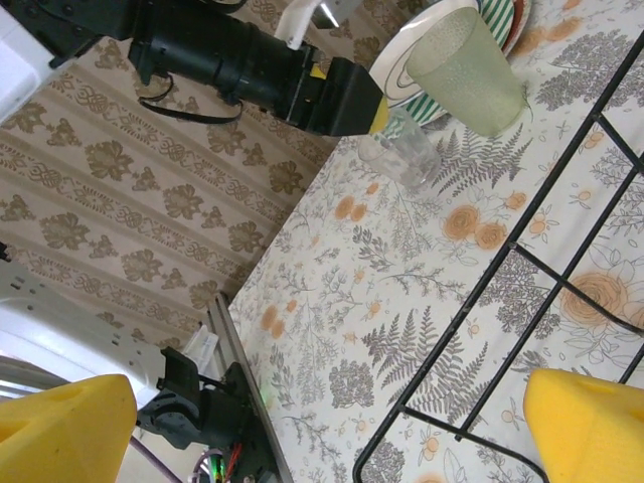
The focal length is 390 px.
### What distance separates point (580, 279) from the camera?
0.289 metres.

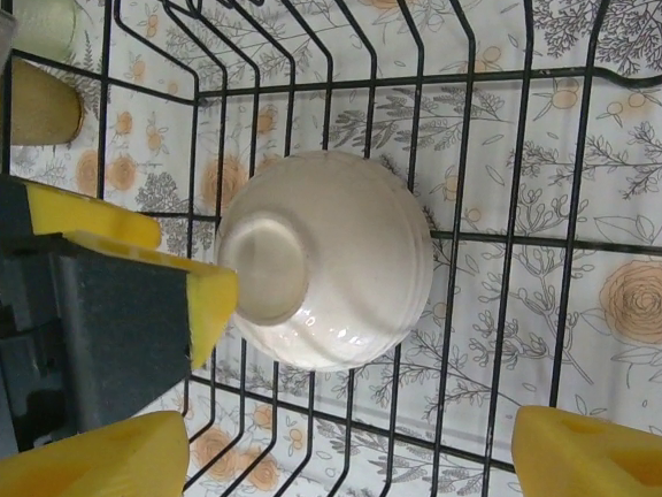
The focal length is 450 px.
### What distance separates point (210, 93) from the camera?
0.317 metres.

